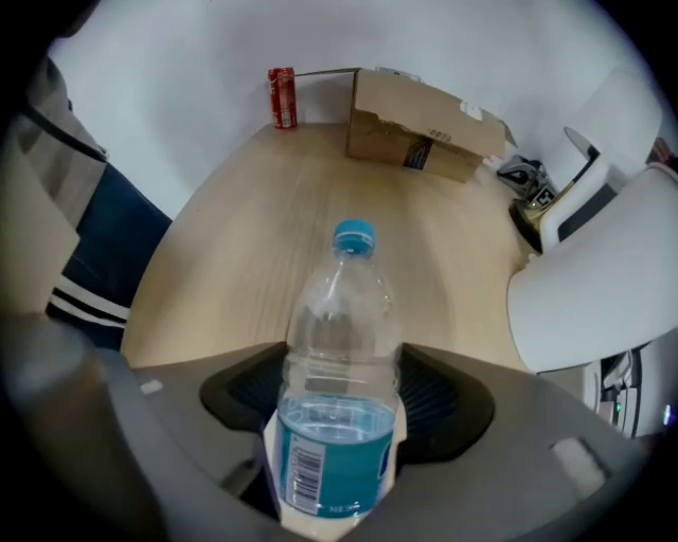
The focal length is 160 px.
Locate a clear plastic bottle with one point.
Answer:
(340, 371)

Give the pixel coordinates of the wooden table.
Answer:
[245,245]

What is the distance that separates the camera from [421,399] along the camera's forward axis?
0.062m
